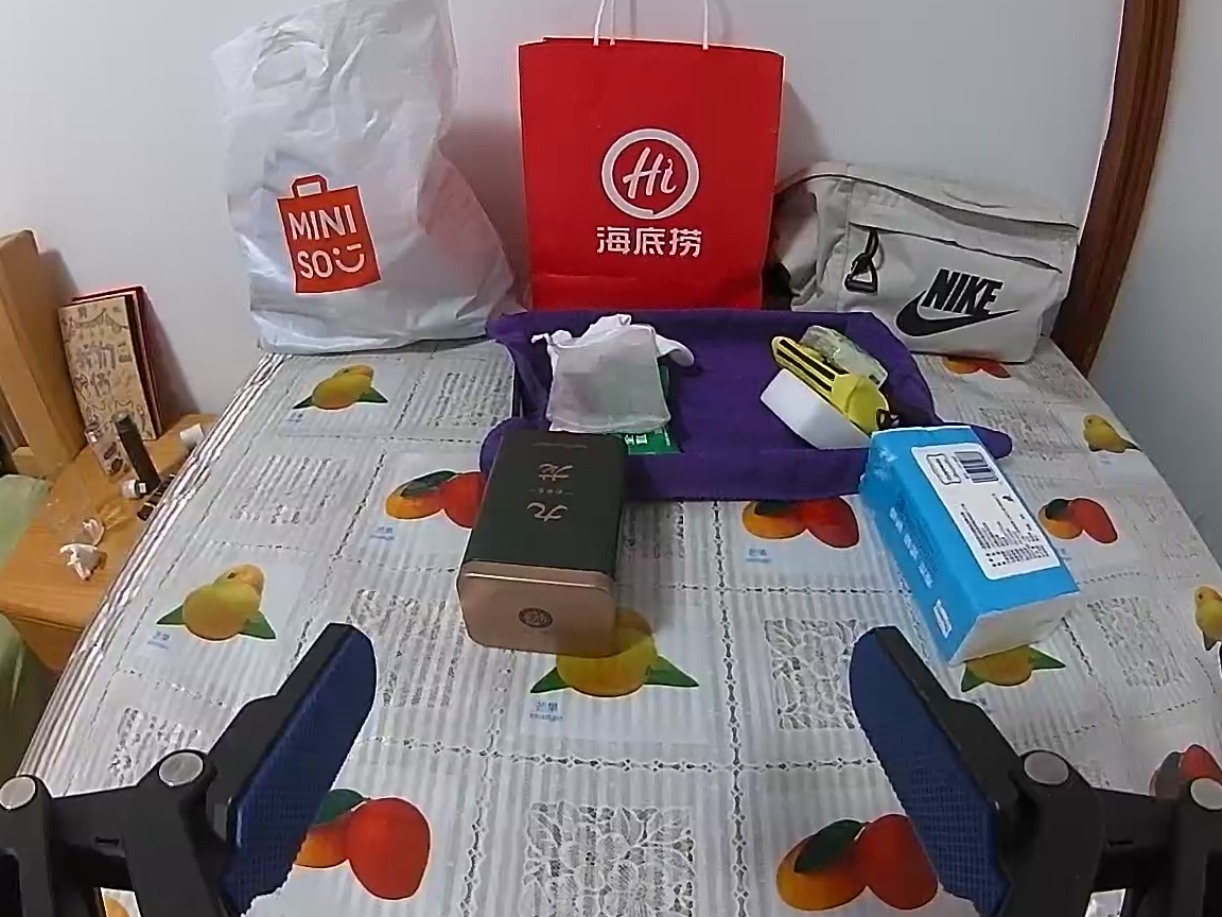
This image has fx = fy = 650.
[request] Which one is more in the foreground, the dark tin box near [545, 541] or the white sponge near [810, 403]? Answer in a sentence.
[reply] Comparing the dark tin box near [545, 541] with the white sponge near [810, 403], the nearer to the camera is the dark tin box.
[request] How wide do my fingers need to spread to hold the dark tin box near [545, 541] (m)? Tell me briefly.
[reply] The dark tin box near [545, 541] measures 0.078m across.
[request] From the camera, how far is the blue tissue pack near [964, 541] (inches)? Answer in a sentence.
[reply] Along the camera's viewing axis, the blue tissue pack near [964, 541] is 13.4in out.
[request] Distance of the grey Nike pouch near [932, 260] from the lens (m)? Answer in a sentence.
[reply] The distance between the lens and the grey Nike pouch near [932, 260] is 0.559m.
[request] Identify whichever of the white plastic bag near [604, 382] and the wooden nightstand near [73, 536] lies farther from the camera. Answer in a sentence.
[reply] Comparing the white plastic bag near [604, 382] with the wooden nightstand near [73, 536], the object at greater depth is the wooden nightstand.
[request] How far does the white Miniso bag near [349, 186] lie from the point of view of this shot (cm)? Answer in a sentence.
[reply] From the viewpoint of this photo, the white Miniso bag near [349, 186] is 45.4cm away.
